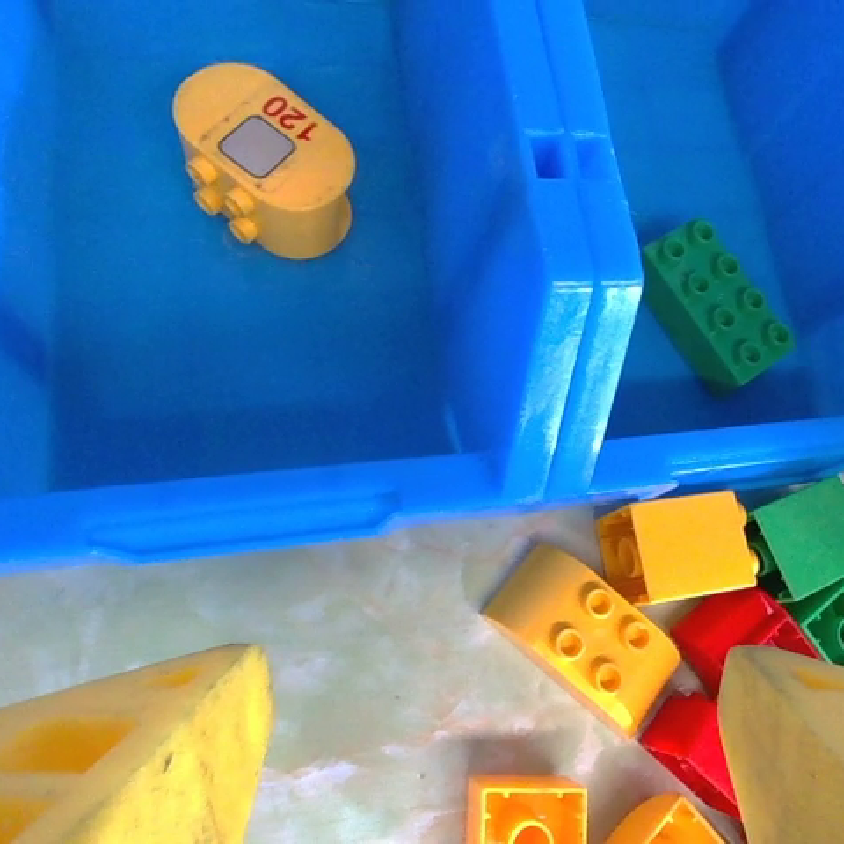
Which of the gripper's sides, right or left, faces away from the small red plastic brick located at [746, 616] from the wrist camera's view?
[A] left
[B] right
[A] left

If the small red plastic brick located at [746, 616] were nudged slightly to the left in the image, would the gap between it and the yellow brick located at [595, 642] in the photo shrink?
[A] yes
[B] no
[A] yes

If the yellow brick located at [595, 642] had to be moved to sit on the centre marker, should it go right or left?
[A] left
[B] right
[A] left

